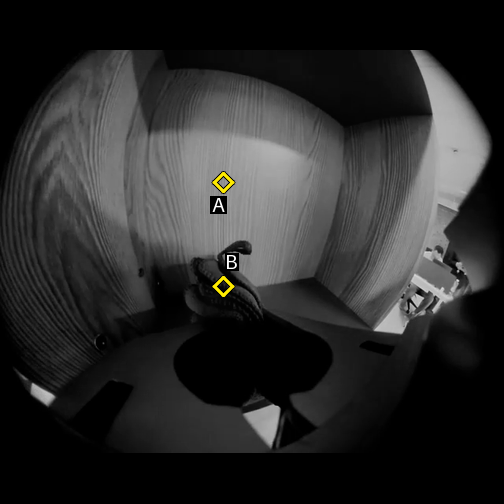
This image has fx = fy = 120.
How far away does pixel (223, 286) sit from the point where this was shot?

around 87 mm

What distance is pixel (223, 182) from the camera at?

around 106 mm

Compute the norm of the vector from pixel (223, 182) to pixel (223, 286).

around 96 mm

